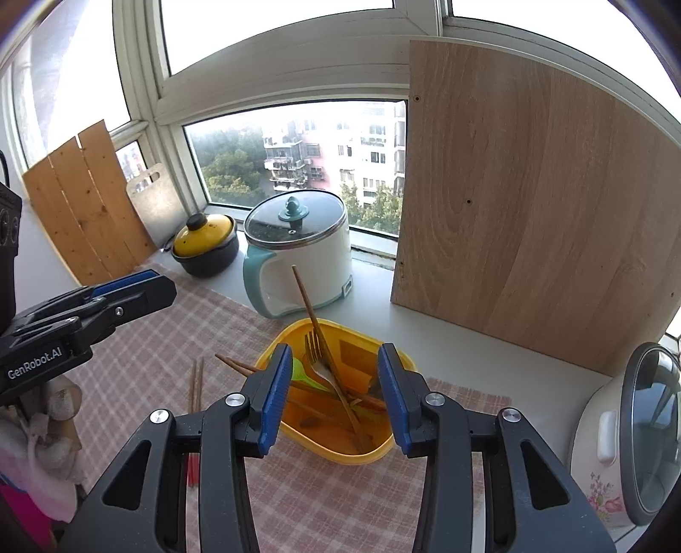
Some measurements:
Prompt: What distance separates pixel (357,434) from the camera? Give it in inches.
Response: 11.0 in.

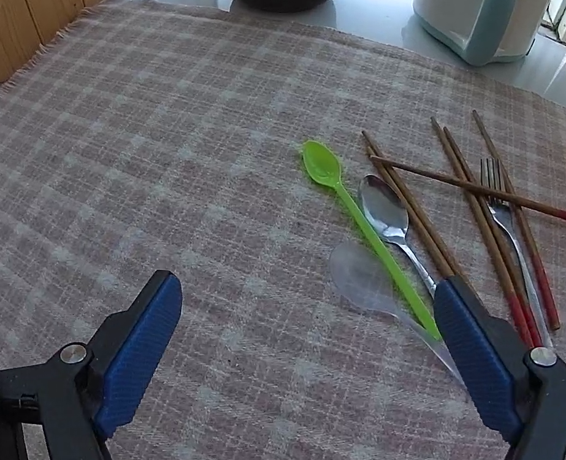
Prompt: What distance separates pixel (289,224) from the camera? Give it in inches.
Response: 10.5 in.

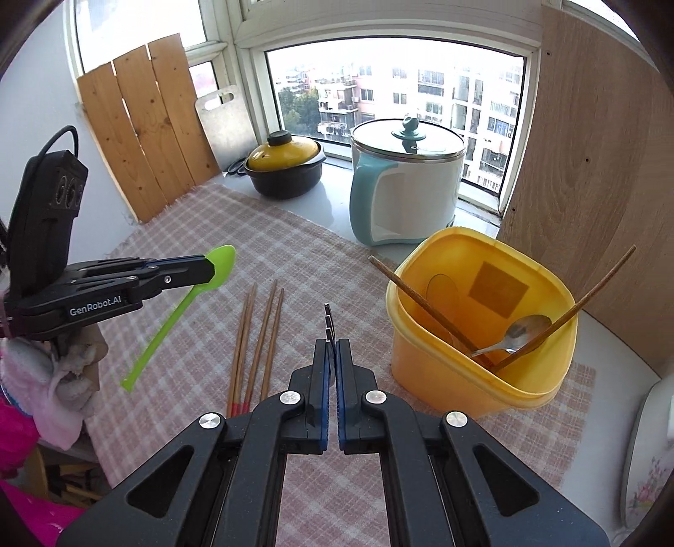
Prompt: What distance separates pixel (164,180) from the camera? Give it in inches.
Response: 20.6 in.

